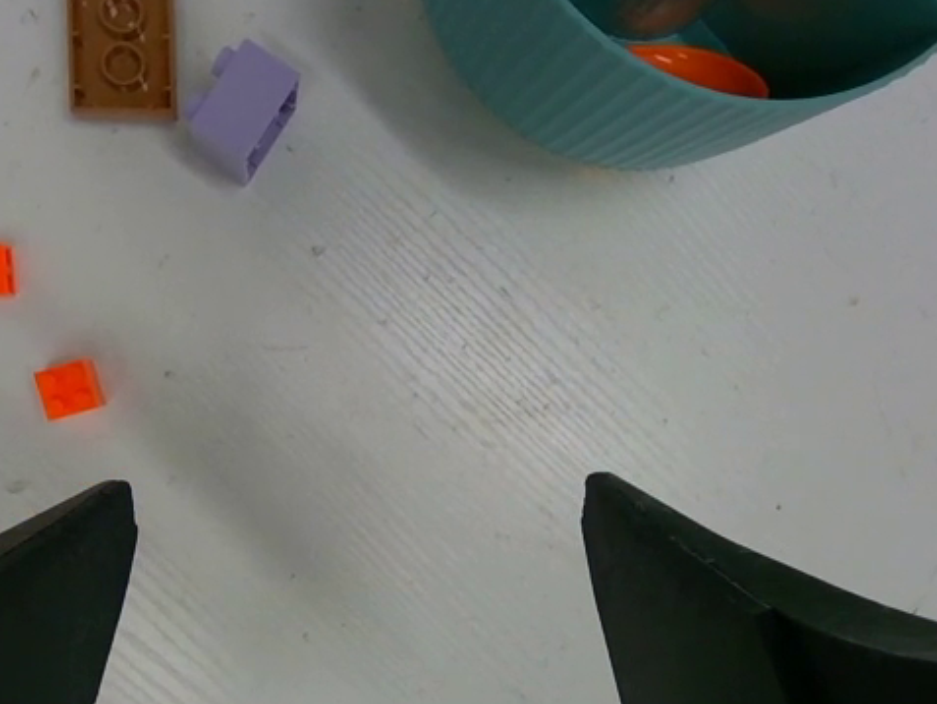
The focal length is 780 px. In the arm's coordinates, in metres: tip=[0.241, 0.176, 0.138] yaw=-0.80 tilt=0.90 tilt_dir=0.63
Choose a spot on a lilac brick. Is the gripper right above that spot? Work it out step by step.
Lilac brick: at (238, 120)
Going straight down, the gripper lands at: (314, 455)
Gap right in the image ≈ -0.023 m
Gap up in the image ≈ 0.100 m
Image right, in the arm's axes = (cos(yaw), sin(yaw)) = (cos(-0.80), sin(-0.80)) = (0.697, -0.717)
Image up, in the arm's axes = (-sin(yaw), cos(yaw)) = (0.717, 0.697)
Move = gap right × image right + gap up × image up = -0.023 × (0.697, -0.717) + 0.100 × (0.717, 0.697) = (0.056, 0.086) m
New position = tip + move = (0.241, 0.176) + (0.056, 0.086) = (0.297, 0.262) m
Length of the move = √(0.056² + 0.086²) = 0.103 m
Lined up (within 0.02 m)? 0.103 ≥ 0.02, so no
